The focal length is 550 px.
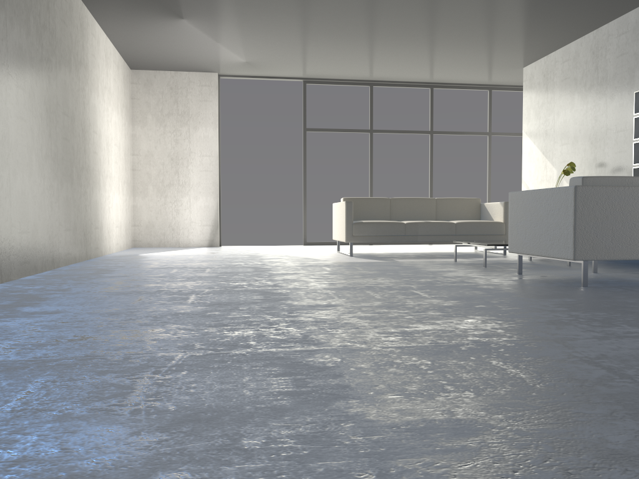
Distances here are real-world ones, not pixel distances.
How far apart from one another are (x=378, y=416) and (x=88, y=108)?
5288 millimetres

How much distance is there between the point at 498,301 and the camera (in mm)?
2679

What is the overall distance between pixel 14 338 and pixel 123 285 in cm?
147

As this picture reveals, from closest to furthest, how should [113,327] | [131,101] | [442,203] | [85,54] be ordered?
[113,327] → [85,54] → [442,203] → [131,101]

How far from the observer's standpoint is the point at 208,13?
564cm

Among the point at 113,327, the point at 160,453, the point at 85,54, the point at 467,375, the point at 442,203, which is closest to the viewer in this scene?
the point at 160,453

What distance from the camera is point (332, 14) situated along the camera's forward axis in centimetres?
568

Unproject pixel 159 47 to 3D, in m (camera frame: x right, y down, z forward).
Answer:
(-1.95, -2.34, 6.74)

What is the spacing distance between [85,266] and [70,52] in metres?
1.94

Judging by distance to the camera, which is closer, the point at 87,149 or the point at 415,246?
the point at 87,149

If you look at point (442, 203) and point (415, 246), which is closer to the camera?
point (442, 203)

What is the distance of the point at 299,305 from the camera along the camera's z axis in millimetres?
2572

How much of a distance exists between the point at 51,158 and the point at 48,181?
0.70ft

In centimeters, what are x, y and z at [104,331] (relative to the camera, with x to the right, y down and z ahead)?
(-77, 33, 198)

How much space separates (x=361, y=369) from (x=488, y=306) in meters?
1.24

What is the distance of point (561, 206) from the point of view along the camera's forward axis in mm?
3342

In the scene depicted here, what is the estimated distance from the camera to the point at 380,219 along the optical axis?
653 centimetres

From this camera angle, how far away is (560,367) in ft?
4.88

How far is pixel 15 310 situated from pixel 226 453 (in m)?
1.91

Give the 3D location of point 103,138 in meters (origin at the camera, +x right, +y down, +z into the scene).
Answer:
(-2.39, -1.12, 6.13)

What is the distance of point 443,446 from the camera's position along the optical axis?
97 cm

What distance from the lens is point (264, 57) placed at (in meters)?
7.19

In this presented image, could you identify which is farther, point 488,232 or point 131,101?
point 131,101
